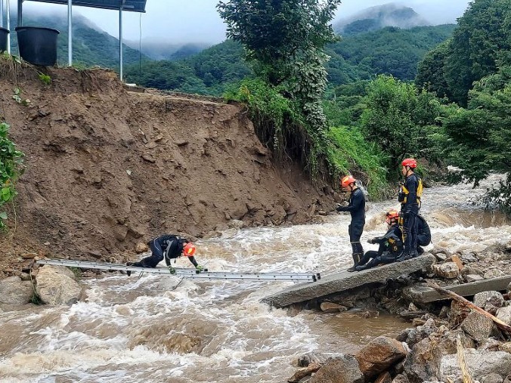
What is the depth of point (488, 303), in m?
6.496
